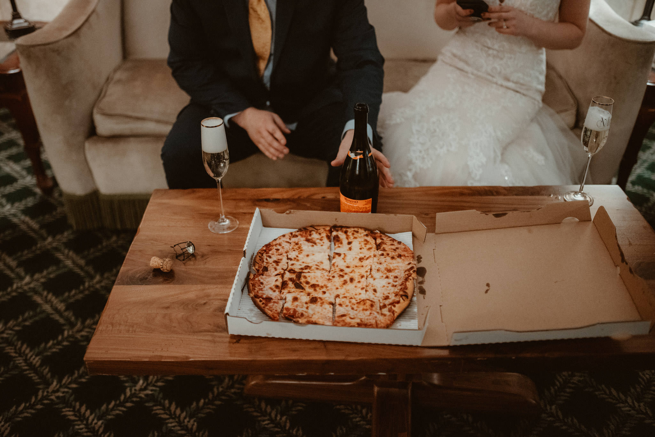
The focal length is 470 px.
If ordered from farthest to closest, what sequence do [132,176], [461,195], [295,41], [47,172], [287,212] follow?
[47,172] > [132,176] > [295,41] > [461,195] > [287,212]

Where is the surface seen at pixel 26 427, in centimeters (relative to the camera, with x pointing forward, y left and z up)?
(131, 83, -58)

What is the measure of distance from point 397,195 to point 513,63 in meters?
0.90

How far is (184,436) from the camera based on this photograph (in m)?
1.28

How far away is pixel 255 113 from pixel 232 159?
0.27 metres

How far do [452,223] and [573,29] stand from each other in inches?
44.4

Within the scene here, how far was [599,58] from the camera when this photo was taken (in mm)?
1810

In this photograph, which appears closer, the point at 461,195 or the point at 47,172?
the point at 461,195

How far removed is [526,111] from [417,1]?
2.73 feet

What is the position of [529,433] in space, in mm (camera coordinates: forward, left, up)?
(1286, -546, -581)

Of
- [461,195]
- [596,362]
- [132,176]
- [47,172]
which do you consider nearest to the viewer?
[596,362]

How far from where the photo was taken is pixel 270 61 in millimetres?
1687

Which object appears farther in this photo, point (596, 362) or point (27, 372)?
point (27, 372)

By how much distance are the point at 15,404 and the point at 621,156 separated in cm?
234

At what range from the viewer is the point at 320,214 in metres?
1.04

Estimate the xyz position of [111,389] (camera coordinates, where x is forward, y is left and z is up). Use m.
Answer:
(1.41, 0.64, -0.51)

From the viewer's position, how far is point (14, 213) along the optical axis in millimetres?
2146

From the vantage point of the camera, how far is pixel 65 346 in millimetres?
1540

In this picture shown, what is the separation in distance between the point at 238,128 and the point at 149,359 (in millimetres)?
1041

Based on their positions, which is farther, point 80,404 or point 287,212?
point 80,404

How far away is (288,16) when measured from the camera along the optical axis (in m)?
1.54

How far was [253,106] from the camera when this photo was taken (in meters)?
1.76

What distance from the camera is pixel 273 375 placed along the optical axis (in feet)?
4.32
